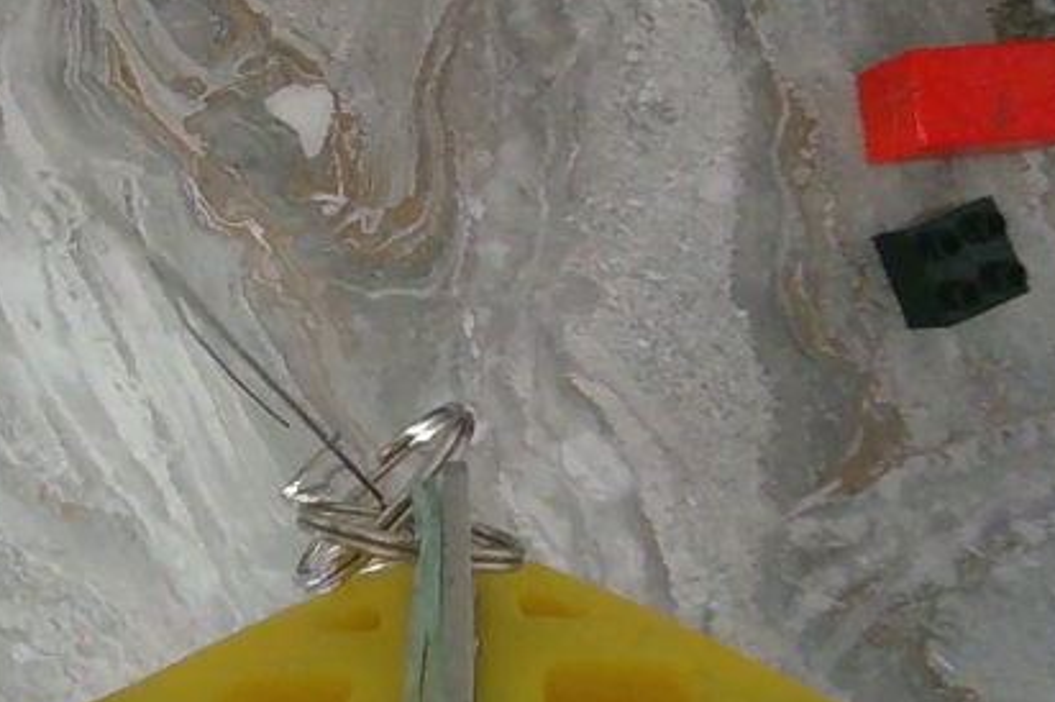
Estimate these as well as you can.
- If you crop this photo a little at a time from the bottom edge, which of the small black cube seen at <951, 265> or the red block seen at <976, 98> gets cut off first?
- The small black cube.
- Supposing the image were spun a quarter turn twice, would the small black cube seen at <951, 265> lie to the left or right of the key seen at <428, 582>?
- Left.
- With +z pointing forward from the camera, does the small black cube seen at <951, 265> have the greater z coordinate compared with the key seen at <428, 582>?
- Yes.
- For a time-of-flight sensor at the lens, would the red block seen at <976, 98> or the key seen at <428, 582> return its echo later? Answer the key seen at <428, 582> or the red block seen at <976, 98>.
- The red block.
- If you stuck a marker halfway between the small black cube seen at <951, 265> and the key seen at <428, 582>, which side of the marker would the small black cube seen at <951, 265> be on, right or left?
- Right.
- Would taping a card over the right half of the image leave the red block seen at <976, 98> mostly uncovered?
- No.
